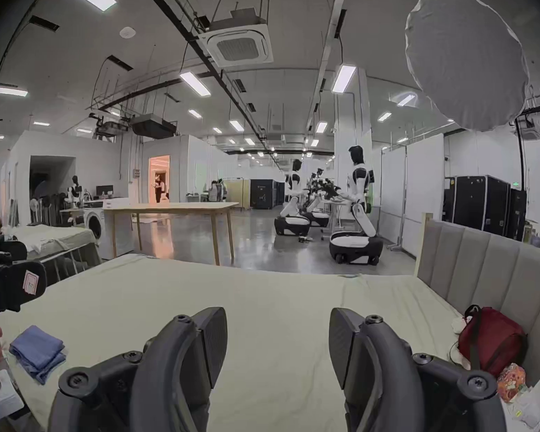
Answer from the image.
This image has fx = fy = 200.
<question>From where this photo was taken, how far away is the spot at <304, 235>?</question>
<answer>Roughly 3.812 meters from the viewpoint.</answer>
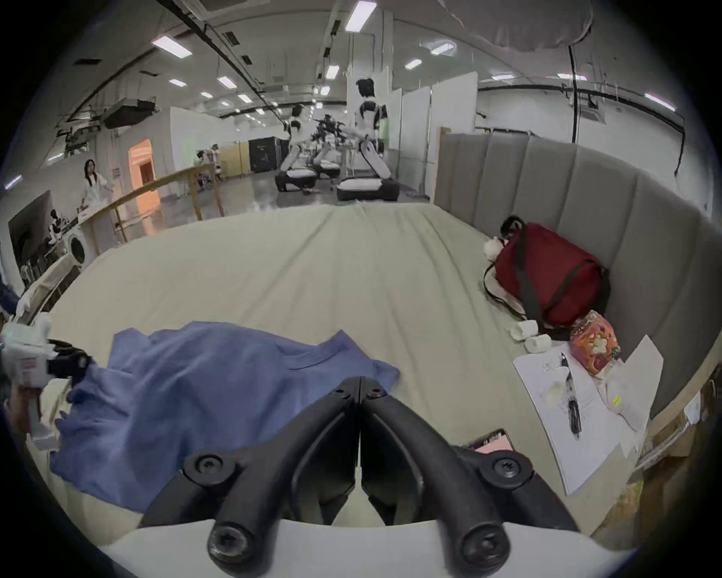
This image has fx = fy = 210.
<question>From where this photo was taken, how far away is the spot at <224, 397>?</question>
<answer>Roughly 0.191 meters from the viewpoint.</answer>
